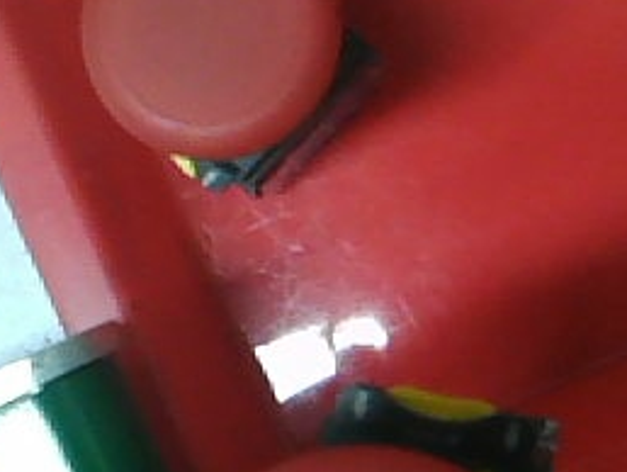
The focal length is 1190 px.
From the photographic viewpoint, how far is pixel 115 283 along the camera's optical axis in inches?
8.77

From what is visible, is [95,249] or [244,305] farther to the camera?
[244,305]

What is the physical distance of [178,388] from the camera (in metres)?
0.221

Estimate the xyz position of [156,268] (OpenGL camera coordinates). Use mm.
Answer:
(-31, -6, -235)

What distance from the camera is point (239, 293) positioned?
249 millimetres

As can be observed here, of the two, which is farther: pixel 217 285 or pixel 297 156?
pixel 217 285

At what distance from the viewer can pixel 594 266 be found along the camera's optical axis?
243 millimetres

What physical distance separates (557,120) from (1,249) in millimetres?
121

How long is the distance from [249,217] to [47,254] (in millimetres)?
45

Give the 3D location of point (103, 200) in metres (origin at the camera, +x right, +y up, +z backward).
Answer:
(-0.040, 0.007, -0.230)

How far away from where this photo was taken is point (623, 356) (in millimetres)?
241

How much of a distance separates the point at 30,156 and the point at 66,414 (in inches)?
2.38

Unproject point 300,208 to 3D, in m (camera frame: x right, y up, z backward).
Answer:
(-0.003, 0.006, -0.250)

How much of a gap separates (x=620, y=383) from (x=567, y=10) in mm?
77

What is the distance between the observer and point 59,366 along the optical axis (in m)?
0.188

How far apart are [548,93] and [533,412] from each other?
0.214 feet

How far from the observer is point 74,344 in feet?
0.623

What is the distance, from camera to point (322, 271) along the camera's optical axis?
0.248m

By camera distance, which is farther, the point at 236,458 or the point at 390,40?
the point at 390,40

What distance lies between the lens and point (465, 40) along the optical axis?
24.8 centimetres

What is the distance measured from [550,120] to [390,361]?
0.059 m
